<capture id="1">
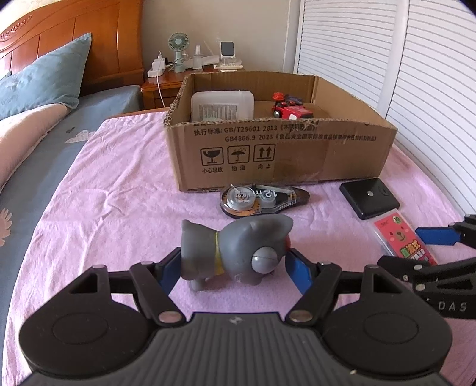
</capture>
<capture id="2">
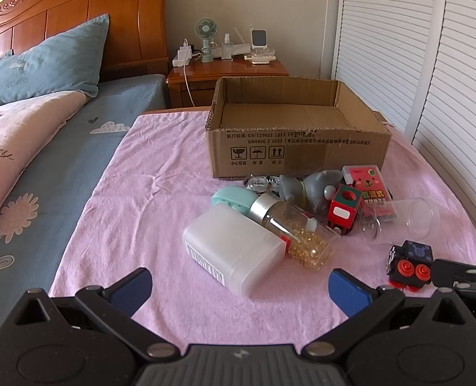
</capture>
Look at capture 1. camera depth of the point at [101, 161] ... 266 mm
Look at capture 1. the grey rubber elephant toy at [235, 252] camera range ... 121 mm
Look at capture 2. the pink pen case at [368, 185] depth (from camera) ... 324 mm
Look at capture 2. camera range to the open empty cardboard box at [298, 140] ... 330 mm
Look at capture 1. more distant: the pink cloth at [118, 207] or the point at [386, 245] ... the pink cloth at [118, 207]
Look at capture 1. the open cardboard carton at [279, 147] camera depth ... 198 mm
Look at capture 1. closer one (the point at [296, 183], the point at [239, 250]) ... the point at [239, 250]
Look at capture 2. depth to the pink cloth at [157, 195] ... 348 mm
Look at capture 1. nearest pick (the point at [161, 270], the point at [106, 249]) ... the point at [161, 270]
